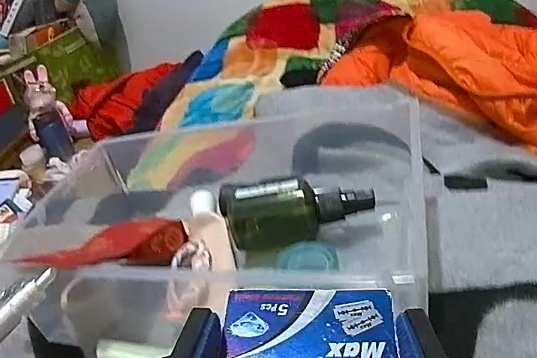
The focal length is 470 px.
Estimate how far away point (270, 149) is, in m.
0.333
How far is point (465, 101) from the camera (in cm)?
49.8
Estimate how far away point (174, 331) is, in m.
0.227
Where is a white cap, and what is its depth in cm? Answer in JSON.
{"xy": [201, 201], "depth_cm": 34.7}
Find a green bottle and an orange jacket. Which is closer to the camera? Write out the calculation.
Green bottle: pixel (268, 215), depth: about 29.3 cm
Orange jacket: pixel (510, 76), depth: about 52.0 cm
Compare the depths: 29.3 < 52.0
Answer: green bottle
